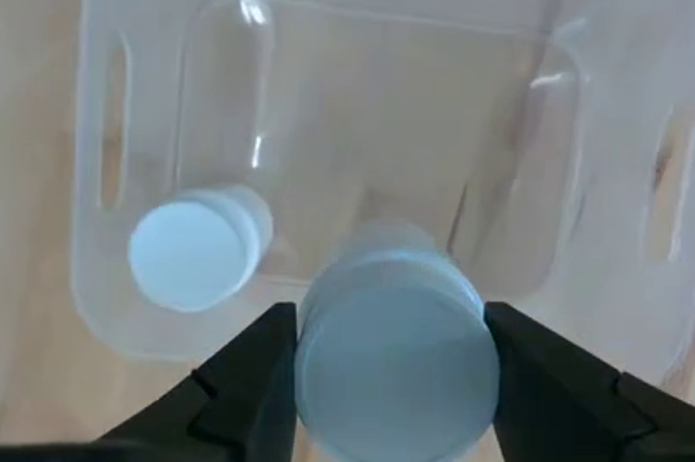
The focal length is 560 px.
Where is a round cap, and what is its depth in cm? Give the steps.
Pixel: (192, 252)
Edges: (147, 215), (227, 295)
Apparent size = sqrt((227 - 147)^2 + (295 - 215)^2) = 113 px
Actual size: about 3.5 cm
Distance = focal length * actual size / apparent size = 560 * 3.5 / 113 = 17.3 cm
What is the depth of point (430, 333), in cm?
9.1
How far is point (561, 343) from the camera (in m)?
0.086
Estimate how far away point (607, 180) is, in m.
0.258
